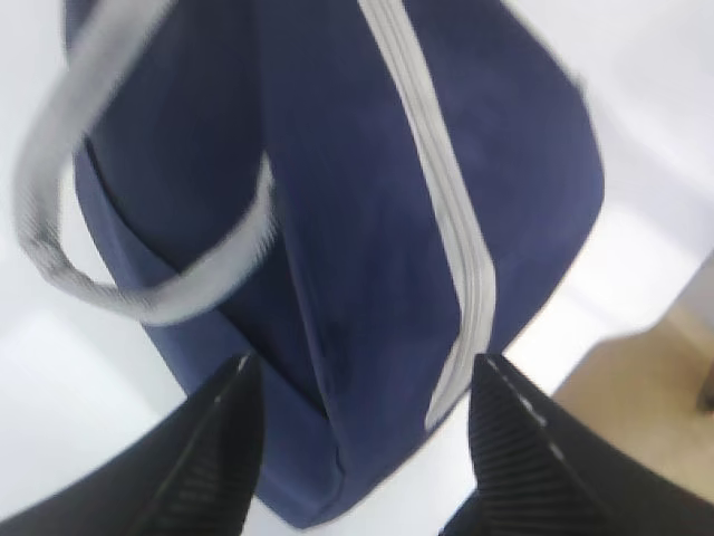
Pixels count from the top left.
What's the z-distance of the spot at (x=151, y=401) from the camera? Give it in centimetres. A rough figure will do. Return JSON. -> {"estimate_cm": 32}
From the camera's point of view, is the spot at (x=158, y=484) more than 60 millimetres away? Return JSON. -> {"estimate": true}
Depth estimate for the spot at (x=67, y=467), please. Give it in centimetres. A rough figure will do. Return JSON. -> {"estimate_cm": 30}
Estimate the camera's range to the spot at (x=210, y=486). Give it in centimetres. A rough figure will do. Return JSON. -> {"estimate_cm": 8}
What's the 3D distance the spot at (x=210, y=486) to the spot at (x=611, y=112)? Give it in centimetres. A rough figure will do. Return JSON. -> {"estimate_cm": 47}
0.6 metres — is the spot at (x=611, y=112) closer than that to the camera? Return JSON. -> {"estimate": true}
